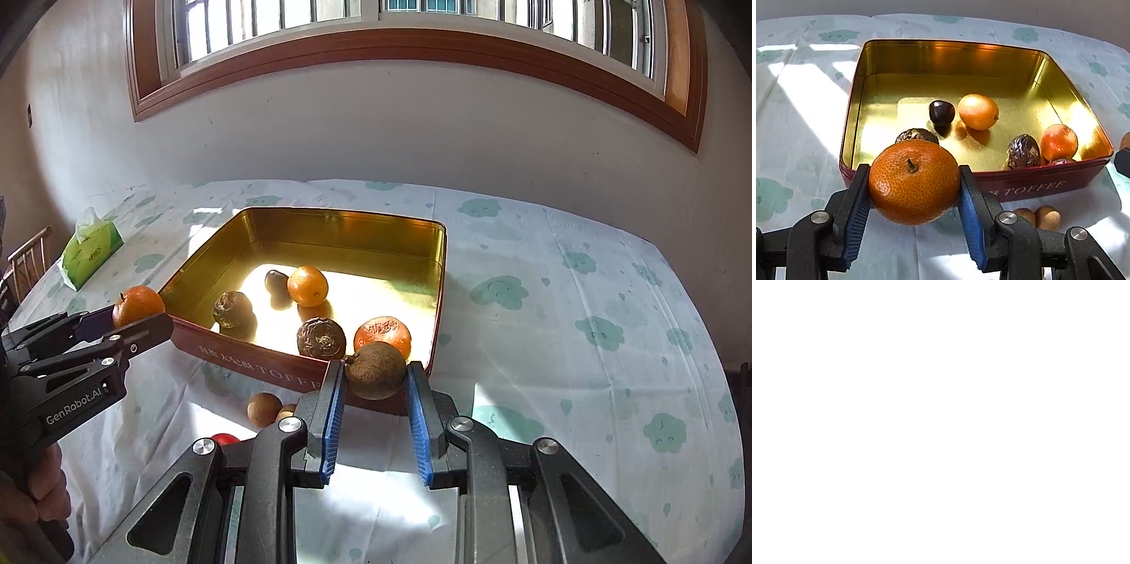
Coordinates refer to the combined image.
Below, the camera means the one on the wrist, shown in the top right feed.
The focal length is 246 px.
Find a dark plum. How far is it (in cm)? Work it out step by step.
Pixel: (942, 112)
Edge pixels: (942, 100), (942, 127)
Size in pixels = 127 - 100 = 27 px
Physical size ≈ 2.6 cm
Distance = focal length · physical size / size in pixels = 246 · 2.6 / 27 = 23.7 cm
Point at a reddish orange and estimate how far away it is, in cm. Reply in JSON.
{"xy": [1058, 142], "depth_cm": 20.1}
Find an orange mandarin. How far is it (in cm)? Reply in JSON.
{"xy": [914, 182], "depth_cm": 9.4}
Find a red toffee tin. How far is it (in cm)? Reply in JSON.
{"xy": [1032, 188], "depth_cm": 17.4}
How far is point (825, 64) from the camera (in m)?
0.320
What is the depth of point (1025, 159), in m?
0.190
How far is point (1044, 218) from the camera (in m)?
0.155
